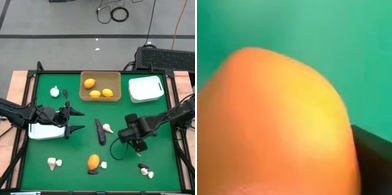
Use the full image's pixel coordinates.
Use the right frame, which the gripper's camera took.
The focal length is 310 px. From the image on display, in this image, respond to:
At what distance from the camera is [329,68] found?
19.2 cm

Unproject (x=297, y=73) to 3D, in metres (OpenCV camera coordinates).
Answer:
(0.000, -0.007, 0.086)

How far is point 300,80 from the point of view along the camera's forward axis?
0.084 m

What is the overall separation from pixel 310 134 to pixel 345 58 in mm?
122

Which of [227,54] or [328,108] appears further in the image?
[227,54]

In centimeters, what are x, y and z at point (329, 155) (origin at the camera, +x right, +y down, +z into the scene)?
(0.8, 1.4, 8.0)

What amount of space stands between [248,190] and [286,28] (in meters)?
0.118

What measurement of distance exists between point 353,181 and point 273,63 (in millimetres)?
39

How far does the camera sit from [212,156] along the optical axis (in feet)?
0.250

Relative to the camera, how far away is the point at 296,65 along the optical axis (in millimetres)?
90

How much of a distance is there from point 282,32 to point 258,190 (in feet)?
0.383

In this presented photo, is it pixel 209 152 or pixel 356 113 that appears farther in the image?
pixel 356 113

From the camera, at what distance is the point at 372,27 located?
0.192 m

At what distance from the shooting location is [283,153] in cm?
7.5

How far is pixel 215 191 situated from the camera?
0.249 feet

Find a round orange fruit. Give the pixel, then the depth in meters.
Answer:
(269,149), 0.074 meters

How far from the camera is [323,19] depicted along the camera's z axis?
18.1 centimetres
